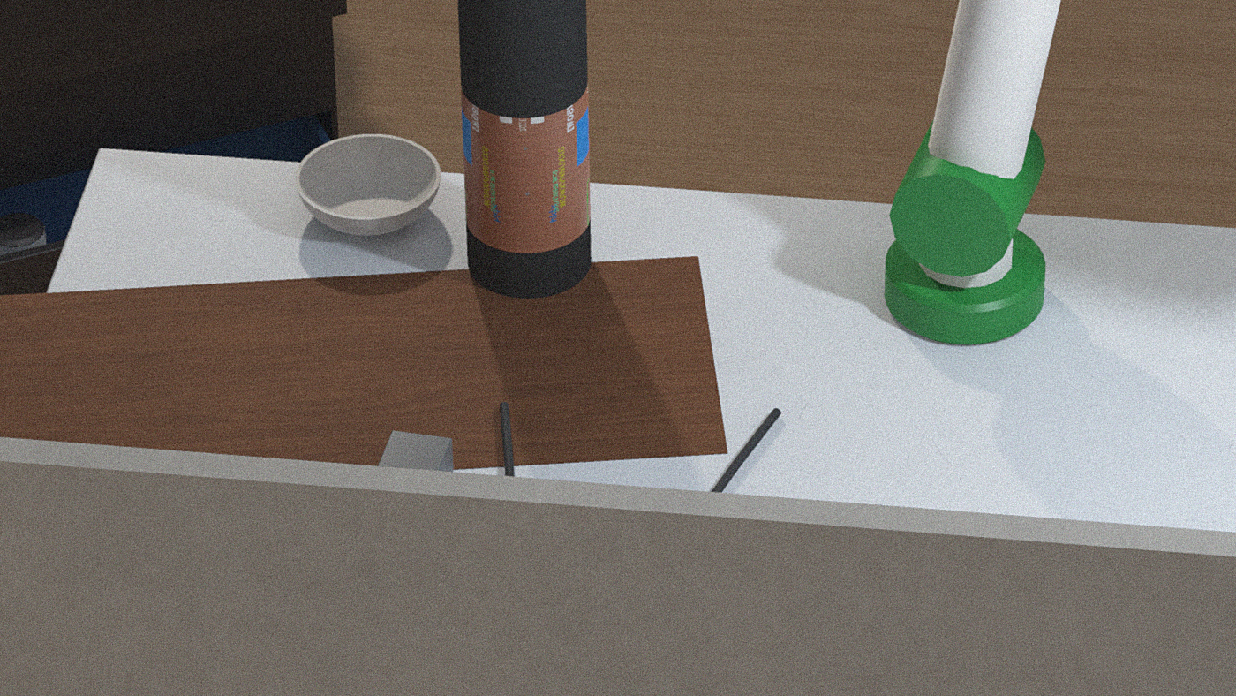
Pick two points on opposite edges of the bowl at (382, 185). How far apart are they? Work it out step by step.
Physical size: about 10.3 cm
Edge pixels: (296, 185), (439, 185)
Apparent size = 439 - 296 = 143 px
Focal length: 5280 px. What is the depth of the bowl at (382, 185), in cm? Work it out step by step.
Depth = focal length * physical size / apparent size = 5280 * 10.3 / 143 = 380.3 cm
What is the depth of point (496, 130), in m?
3.630
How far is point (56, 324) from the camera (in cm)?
369.7
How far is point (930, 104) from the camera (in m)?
5.413
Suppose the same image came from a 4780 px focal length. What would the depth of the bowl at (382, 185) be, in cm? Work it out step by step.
Depth = focal length * physical size / apparent size = 4780 * 10.3 / 143 = 344.3 cm
